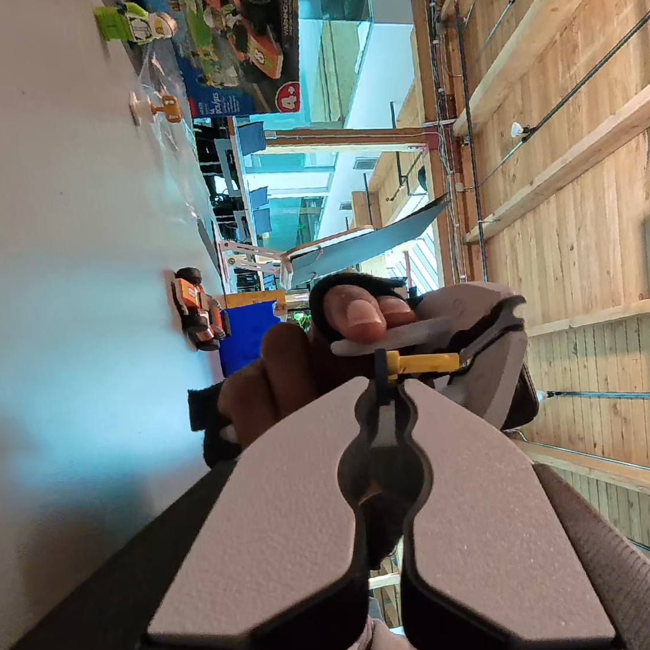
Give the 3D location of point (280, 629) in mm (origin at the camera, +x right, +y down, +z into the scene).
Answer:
(-6, 42, 58)

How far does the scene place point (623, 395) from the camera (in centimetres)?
338.7

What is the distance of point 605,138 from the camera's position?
3.35 meters

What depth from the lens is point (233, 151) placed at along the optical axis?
339.9 centimetres

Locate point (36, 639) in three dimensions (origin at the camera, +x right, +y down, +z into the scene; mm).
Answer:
(-38, 42, 61)

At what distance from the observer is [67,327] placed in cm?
19.7

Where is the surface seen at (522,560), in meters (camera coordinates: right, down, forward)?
(0.031, 0.037, 0.064)

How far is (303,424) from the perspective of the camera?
10.5 cm

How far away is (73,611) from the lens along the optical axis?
0.210 ft

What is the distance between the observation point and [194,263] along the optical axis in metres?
0.66

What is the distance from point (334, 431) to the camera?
0.332 ft

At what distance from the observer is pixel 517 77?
478.9 centimetres
